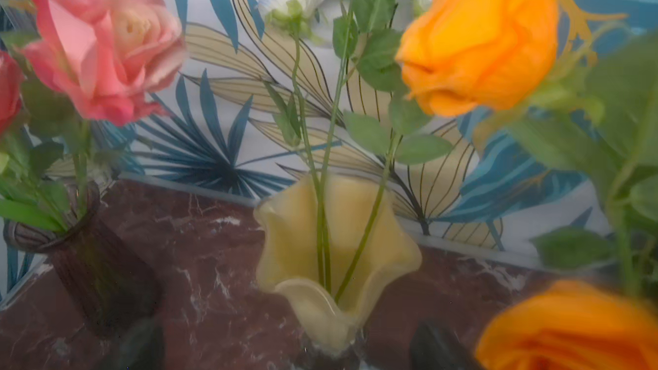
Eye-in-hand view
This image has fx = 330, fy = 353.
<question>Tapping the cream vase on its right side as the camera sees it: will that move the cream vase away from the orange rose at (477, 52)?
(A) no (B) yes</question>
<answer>B</answer>
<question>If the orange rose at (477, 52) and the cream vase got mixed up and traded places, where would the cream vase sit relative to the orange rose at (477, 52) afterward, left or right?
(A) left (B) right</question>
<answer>B</answer>
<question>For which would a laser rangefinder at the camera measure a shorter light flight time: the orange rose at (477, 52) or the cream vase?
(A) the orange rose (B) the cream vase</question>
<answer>A</answer>
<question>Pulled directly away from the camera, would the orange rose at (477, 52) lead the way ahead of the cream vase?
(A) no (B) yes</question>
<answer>A</answer>
